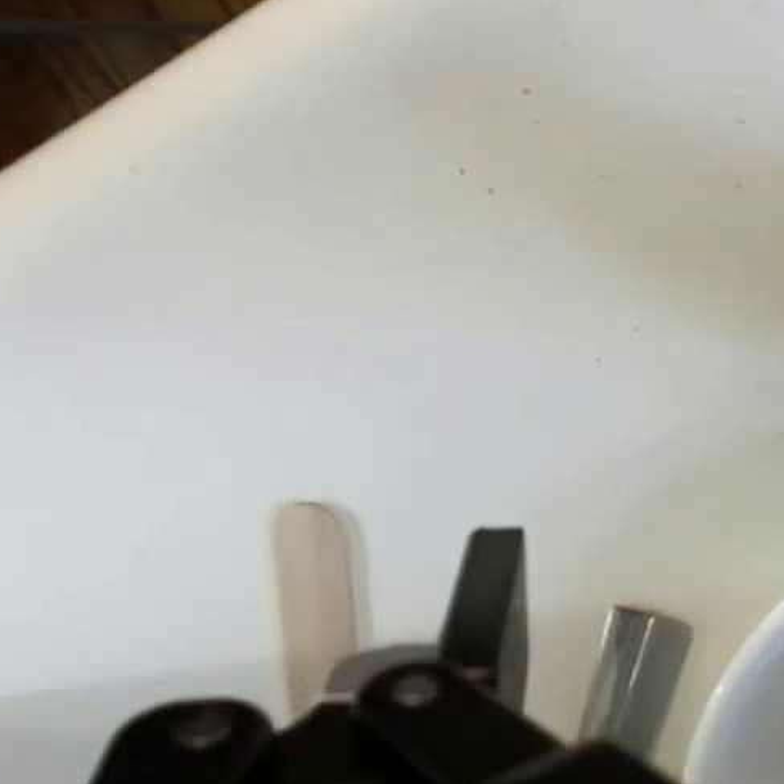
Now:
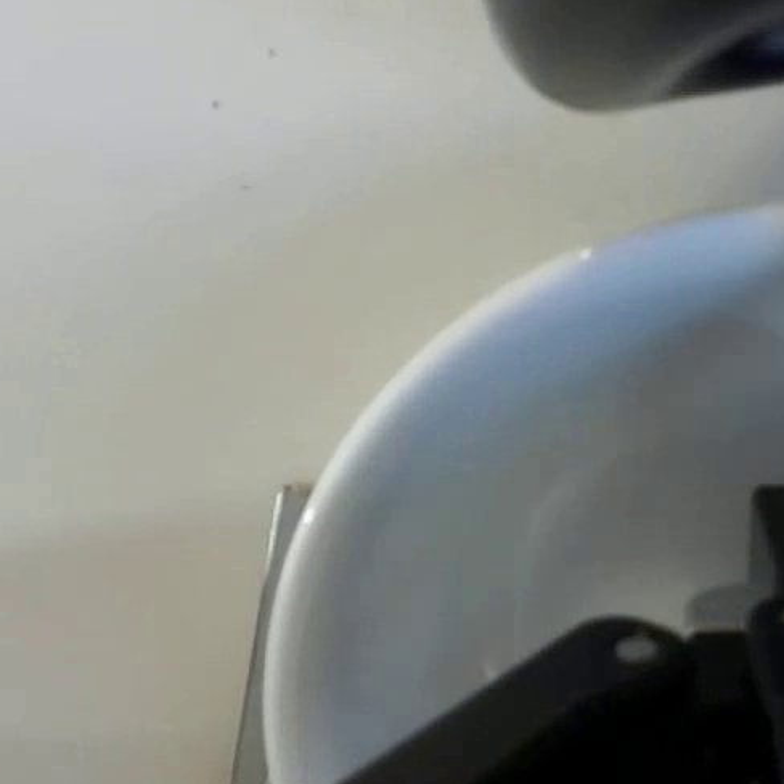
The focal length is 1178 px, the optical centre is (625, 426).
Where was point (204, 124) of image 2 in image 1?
[591, 368]
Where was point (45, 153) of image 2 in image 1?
[486, 381]
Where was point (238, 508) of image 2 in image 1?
[583, 613]
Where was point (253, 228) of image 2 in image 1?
[614, 434]
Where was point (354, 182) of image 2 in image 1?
[683, 408]
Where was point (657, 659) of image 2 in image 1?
on the gripper
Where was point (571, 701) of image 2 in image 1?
on the gripper
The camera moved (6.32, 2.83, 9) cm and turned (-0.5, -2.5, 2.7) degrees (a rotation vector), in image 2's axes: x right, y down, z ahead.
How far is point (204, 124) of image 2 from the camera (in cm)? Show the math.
Match in image 1: (591, 368)
Lens distortion: small
Without the rotation = (591, 368) rotated by (0.5, 2.5, -2.7) degrees = (639, 358)
Disparity in x = 639 - 204 = 435 px
Pixels from centre = 639 - 625 = 14 px
Depth = (focal length * move right - pixels from centre * move ahead) / disparity = (1178 * 6.32 - 14 * 9) / 435 = (7444.96 - 126) / 435 = 7318.96 / 435 = 16.8 cm
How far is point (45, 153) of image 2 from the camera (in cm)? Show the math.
Match in image 1: (486, 381)
Lens distortion: small
Without the rotation = (486, 381) rotated by (0.5, 2.5, -2.7) degrees = (536, 376)
Disparity in x = 536 - 45 = 491 px
Pixels from centre = 536 - 625 = -89 px
Depth = (focal length * move right - pixels from centre * move ahead) / disparity = (1178 * 6.32 - (-89) * 9) / 491 = (7444.96 - (-801)) / 491 = 8245.96 / 491 = 16.8 cm
